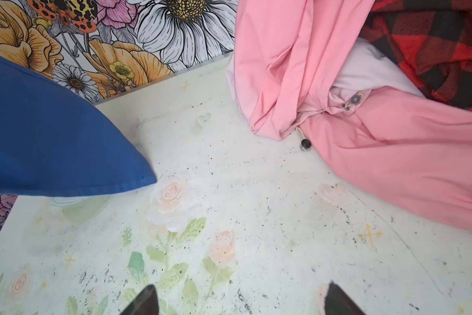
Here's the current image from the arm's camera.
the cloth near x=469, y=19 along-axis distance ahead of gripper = 222 mm
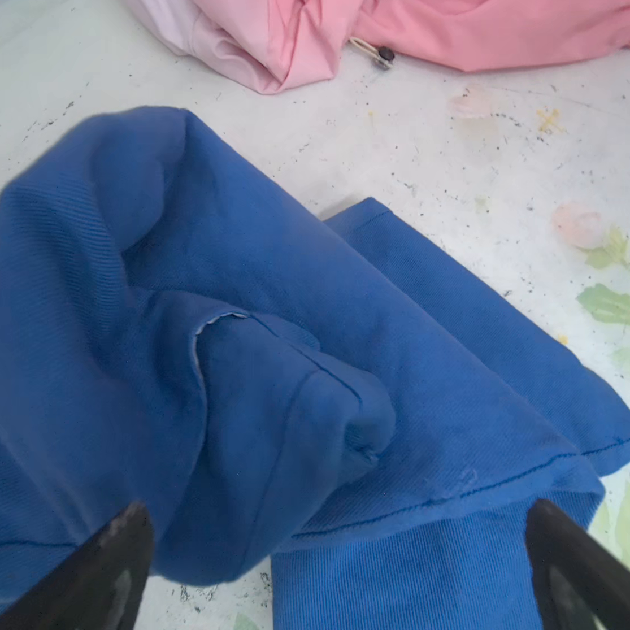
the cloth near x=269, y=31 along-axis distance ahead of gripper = 279 mm
